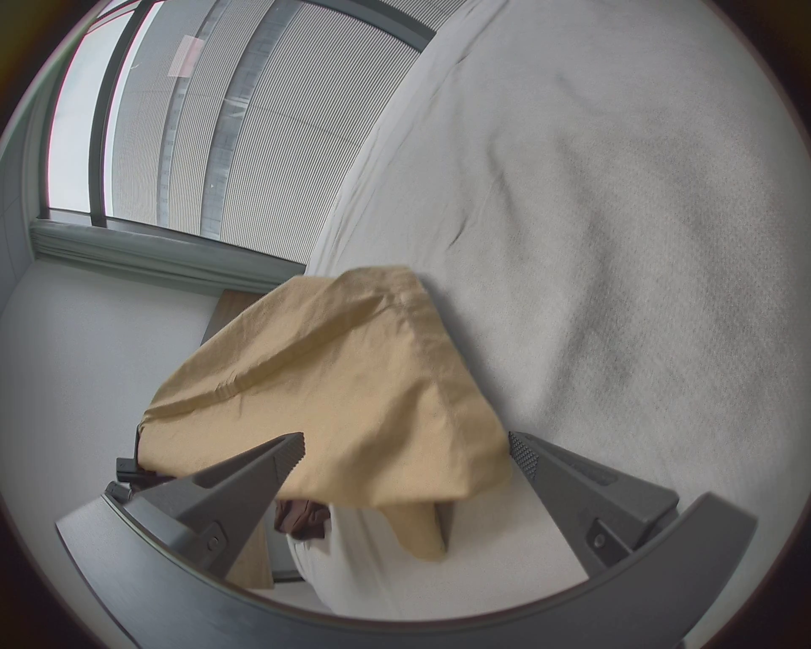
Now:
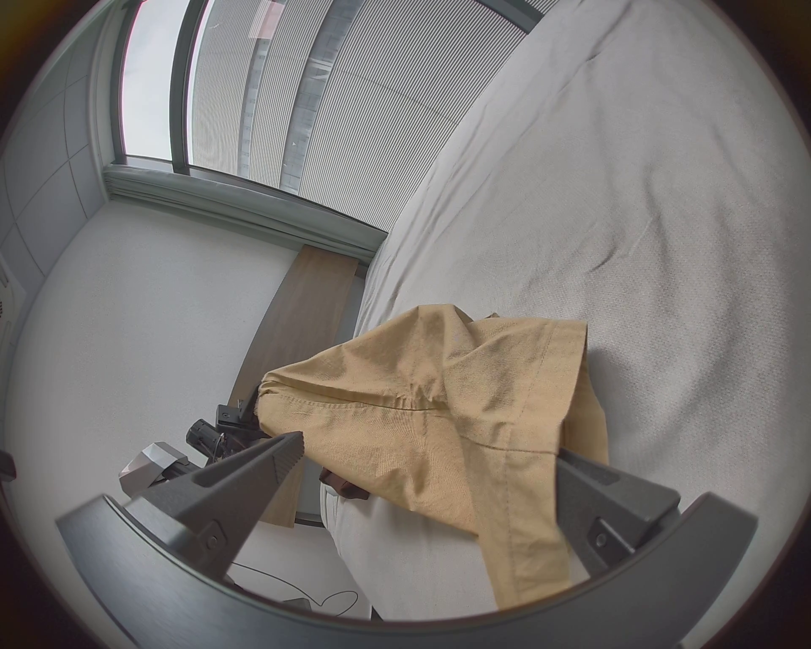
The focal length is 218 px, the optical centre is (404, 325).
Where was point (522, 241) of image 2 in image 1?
[396, 241]
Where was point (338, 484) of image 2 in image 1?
[290, 529]
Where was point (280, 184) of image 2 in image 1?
[201, 229]
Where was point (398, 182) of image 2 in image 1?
[310, 214]
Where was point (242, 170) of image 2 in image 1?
[161, 218]
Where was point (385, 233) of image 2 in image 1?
[303, 266]
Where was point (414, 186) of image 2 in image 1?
[326, 216]
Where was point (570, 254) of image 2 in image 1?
[431, 239]
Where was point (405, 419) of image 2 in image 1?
moved
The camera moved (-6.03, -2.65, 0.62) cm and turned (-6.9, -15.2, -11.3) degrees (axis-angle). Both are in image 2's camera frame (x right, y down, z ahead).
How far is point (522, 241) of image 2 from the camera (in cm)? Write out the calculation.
Match in image 1: (396, 241)
Lens distortion: too large to triangulate
Estimated depth ≈ 22.9 cm
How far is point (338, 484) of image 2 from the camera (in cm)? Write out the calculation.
Match in image 1: (290, 529)
Lens distortion: too large to triangulate
Estimated depth ≈ 39.9 cm
